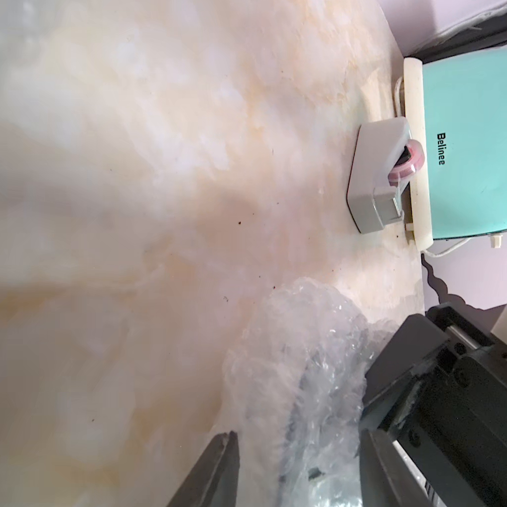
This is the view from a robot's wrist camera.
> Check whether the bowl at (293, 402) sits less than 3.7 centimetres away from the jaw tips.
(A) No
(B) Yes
B
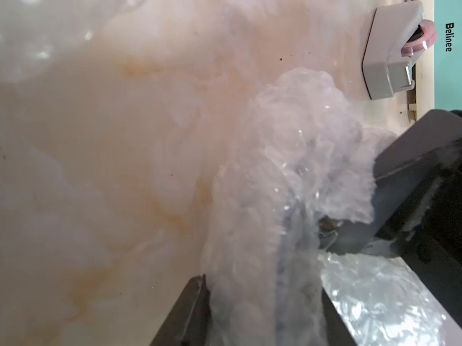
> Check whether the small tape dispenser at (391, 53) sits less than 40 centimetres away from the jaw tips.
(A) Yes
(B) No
A
